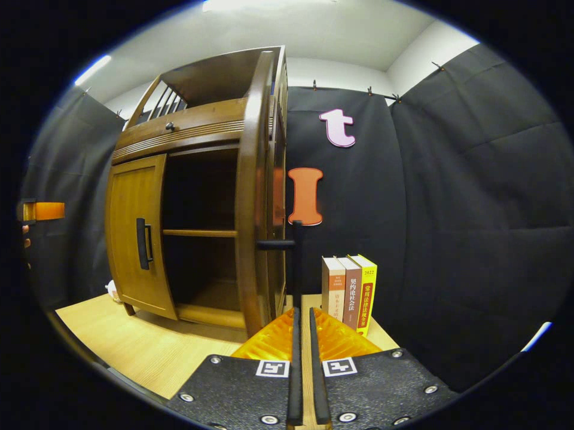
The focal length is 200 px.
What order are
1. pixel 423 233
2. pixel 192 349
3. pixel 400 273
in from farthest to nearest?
1. pixel 400 273
2. pixel 423 233
3. pixel 192 349

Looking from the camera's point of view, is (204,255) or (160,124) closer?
(160,124)

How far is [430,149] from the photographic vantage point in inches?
29.86

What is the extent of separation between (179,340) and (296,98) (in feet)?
4.944

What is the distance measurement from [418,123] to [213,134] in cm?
111.3

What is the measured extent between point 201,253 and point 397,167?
1.205 metres

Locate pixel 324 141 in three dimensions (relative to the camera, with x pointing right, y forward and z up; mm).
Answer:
(206, 996, 476)

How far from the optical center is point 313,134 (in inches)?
39.33

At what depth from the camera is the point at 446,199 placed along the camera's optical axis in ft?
2.220

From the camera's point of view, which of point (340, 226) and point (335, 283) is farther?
point (340, 226)

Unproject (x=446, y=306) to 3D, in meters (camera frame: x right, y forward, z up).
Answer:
(0.746, 0.559, -0.490)

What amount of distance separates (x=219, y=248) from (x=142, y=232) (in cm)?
50.8

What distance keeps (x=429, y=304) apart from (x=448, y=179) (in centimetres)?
72.7

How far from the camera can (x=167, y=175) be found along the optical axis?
0.452m

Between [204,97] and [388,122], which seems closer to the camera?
[204,97]

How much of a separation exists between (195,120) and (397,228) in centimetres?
108.6

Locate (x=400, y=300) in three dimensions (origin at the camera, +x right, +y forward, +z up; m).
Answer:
(0.677, 0.890, -0.585)

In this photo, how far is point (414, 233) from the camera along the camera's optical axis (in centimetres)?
88.1

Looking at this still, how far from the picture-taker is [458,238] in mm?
587

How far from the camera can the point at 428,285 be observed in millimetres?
724

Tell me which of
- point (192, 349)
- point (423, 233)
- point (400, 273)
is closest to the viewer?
point (192, 349)

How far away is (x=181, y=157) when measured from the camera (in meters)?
0.449

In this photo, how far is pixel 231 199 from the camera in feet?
2.713
